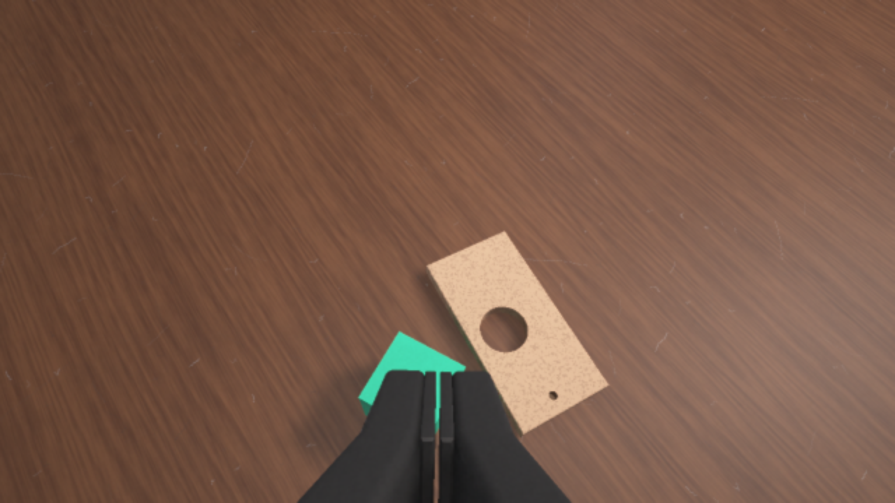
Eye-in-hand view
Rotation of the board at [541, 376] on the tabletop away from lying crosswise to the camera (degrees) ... 62
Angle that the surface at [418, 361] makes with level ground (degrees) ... 0
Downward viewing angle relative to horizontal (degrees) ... 60
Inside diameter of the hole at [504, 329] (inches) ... 1
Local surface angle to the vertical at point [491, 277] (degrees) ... 90
